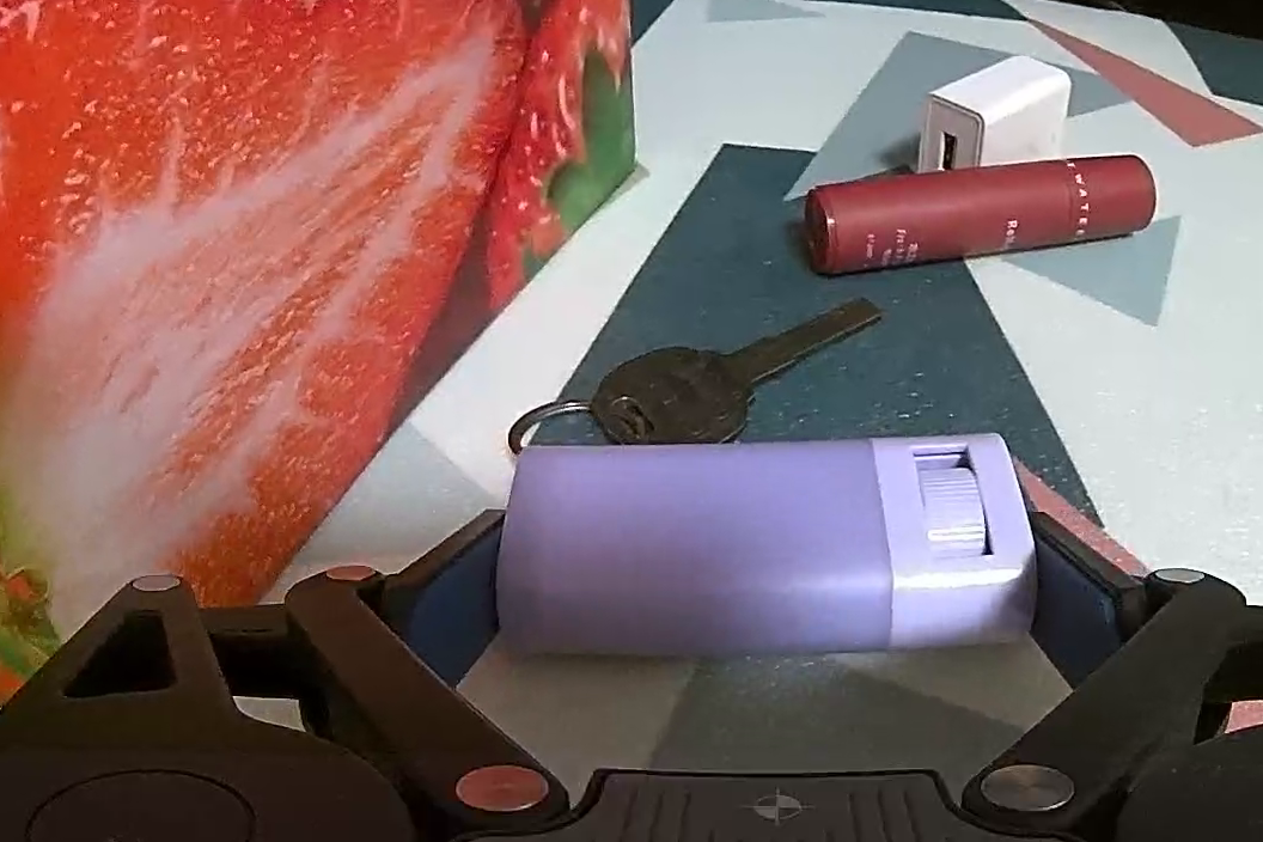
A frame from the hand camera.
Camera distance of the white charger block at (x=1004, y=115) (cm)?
The camera is 24.6 cm from the white charger block at (x=1004, y=115).

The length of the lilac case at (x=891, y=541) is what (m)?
About 0.073 m.

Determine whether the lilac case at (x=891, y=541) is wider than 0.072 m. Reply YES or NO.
NO

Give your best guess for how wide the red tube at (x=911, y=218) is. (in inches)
It's about 0.9 in across.

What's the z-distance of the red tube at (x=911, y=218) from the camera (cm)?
22.9 cm.

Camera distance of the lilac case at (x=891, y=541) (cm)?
Roughly 11.7 cm.

